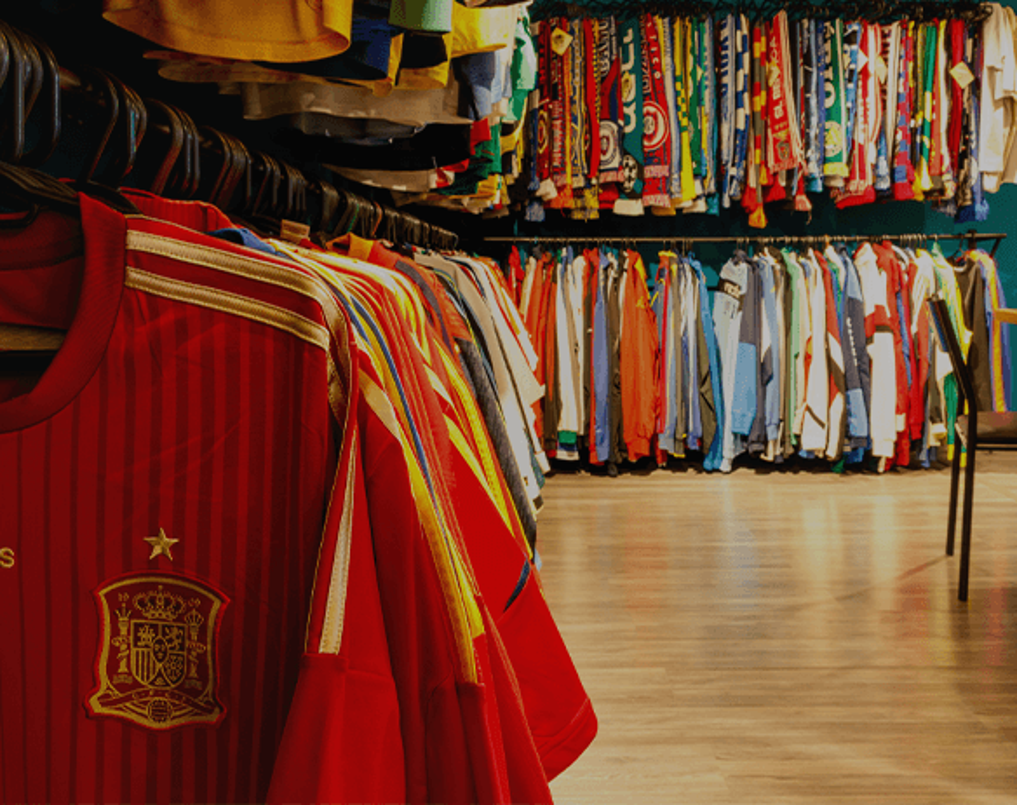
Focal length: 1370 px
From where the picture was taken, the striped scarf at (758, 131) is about sixteen feet away.
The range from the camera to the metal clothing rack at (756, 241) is sixteen feet.
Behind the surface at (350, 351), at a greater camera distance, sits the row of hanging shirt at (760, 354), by nine feet.
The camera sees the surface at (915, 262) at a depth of sixteen feet.
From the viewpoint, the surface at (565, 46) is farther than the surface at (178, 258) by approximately nine feet.
